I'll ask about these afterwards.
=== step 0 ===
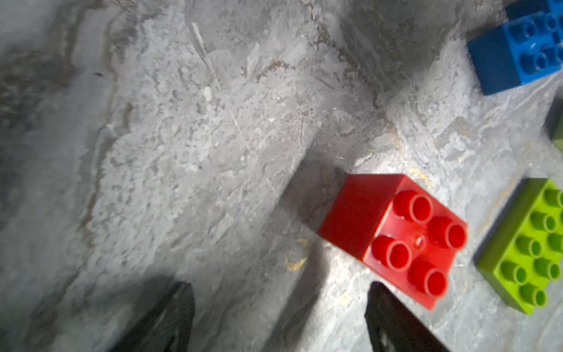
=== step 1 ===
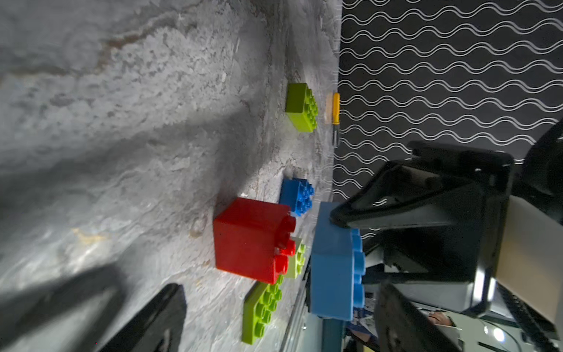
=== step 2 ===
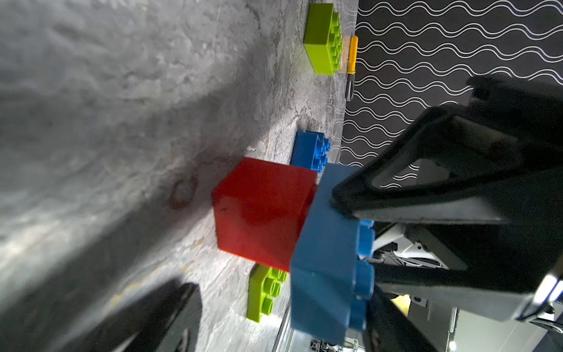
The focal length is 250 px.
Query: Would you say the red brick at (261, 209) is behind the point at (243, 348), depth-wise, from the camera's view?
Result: No.
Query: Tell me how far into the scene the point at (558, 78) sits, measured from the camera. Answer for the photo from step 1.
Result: Looks like 57.0cm.
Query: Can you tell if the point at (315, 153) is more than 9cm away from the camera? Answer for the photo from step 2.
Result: Yes.
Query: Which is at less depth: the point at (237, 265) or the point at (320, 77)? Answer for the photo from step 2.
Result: The point at (237, 265) is closest.
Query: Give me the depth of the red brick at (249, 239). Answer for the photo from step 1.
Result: Its depth is about 14.3cm.
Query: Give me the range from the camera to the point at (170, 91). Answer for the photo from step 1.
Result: Looks like 10.2cm.
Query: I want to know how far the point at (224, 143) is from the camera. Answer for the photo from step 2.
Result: 10.6cm or so.
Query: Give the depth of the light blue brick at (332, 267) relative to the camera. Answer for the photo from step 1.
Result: About 13.1cm.
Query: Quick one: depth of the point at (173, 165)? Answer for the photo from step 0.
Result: The point at (173, 165) sits about 10.3cm away.
